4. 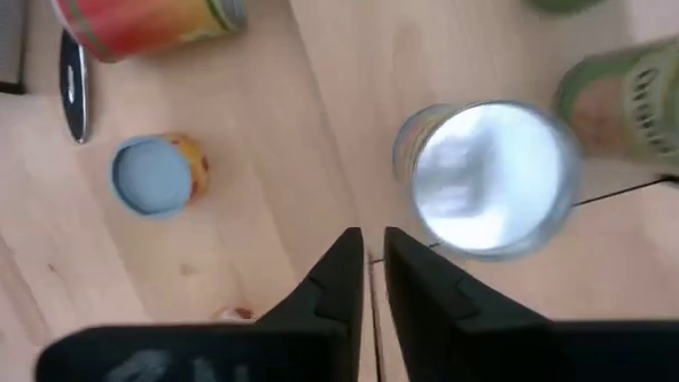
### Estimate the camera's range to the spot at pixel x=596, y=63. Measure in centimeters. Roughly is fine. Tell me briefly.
Estimated at 21 cm.

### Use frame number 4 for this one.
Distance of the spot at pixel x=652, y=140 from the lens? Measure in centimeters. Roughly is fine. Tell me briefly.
Approximately 17 cm.

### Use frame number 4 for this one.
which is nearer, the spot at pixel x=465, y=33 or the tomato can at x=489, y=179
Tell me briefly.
Closer: the tomato can at x=489, y=179

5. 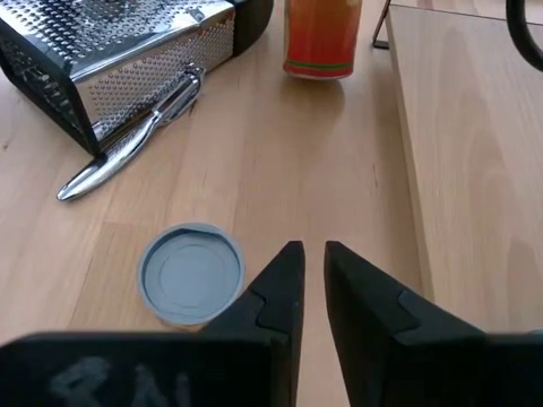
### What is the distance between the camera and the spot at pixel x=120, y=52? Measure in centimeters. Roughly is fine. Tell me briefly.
The camera is 27 cm from the spot at pixel x=120, y=52.

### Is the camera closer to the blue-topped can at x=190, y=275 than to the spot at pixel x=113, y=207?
yes

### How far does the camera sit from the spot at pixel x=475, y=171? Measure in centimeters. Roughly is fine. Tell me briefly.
26 cm.

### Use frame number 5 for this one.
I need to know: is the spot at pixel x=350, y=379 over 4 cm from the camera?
yes

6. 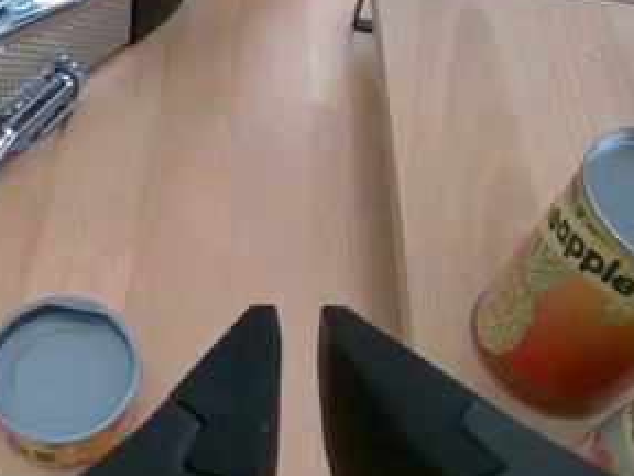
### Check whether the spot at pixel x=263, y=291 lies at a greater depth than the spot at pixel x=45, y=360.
yes

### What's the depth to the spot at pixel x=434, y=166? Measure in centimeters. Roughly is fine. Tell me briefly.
Roughly 37 cm.

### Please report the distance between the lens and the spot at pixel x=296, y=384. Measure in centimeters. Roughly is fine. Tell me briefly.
Somewhere near 34 cm.

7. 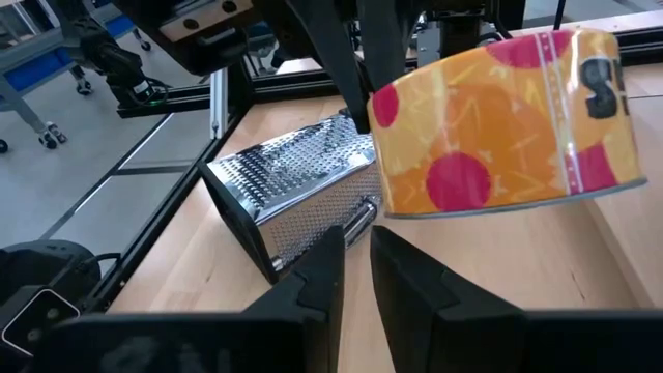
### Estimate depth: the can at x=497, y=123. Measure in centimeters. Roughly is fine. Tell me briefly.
Somewhere near 7 cm.

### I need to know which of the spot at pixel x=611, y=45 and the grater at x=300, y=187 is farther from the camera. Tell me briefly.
The grater at x=300, y=187, by depth.

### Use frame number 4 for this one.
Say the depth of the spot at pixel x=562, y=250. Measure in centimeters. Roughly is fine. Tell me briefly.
Maybe 30 cm.

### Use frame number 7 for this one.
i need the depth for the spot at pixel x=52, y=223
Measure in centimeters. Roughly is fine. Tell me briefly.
175 cm.

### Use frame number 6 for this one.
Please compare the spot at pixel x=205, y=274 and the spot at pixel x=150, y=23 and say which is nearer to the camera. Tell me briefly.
The spot at pixel x=205, y=274 is closer to the camera.

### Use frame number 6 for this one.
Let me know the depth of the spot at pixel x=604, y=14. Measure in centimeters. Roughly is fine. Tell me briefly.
The camera is 48 cm from the spot at pixel x=604, y=14.

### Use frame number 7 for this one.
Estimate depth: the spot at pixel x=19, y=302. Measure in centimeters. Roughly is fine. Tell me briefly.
It's roughly 26 cm from the lens.

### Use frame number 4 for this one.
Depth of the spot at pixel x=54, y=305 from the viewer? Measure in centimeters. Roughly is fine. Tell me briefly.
Depth: 34 cm.

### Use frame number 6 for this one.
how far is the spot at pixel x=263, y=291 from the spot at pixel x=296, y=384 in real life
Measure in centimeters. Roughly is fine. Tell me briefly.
They're about 5 cm apart.

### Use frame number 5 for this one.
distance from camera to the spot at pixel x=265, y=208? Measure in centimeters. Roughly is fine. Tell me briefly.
Its depth is about 29 cm.

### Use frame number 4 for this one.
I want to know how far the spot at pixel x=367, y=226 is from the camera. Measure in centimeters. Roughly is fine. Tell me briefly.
26 cm.

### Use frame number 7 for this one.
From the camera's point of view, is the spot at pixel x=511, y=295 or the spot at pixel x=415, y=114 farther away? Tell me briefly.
Probably the spot at pixel x=511, y=295.

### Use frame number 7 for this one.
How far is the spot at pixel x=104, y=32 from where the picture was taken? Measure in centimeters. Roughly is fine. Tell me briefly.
The depth is 56 cm.

